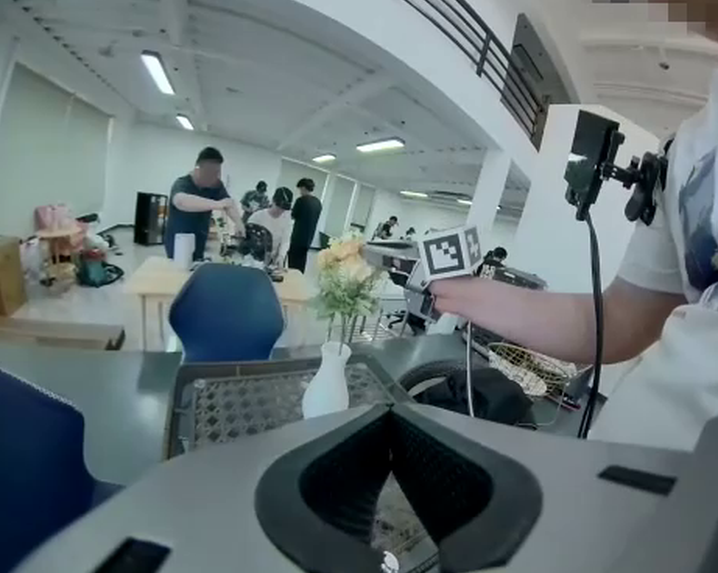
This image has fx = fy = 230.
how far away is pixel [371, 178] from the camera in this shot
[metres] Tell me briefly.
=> The depth is 5.42 meters.
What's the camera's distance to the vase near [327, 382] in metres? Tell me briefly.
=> The camera is 0.47 meters from the vase near [327, 382].
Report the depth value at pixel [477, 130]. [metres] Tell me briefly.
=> Roughly 2.02 meters.
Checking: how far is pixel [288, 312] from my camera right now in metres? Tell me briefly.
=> About 1.80 meters.
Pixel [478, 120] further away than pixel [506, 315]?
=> Yes.
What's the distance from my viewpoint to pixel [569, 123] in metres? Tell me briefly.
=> About 2.15 meters.
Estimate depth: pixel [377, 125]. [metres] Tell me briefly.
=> The camera is 3.19 meters from pixel [377, 125].
